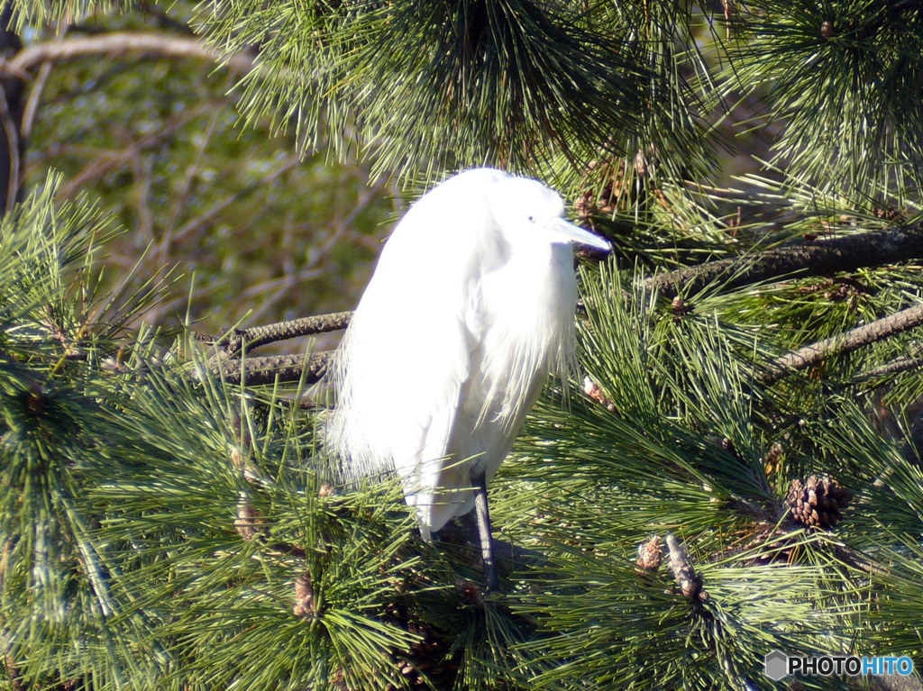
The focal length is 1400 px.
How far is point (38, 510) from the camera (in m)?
1.010
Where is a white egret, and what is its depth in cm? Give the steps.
Location: (459, 342)
Edges: (422, 534), (510, 177)
Size in the image = √((510 − 422)² + (534 − 177)²) = 368 px
Physical size ≈ 37.5 cm
Distance from the camera = focal length × physical size / size in the image = 1400 × 37.5 / 368 = 142.7 cm
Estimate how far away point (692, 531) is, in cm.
119.2
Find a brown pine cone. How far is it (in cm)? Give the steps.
Location: (817, 501)
Edges: (787, 500), (848, 502)
Size in the image = √((848 − 787)² + (502 − 500)²) = 61 px
Physical size ≈ 5.1 cm
Distance from the camera = focal length × physical size / size in the image = 1400 × 5.1 / 61 = 117.0 cm
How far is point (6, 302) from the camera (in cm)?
102.4
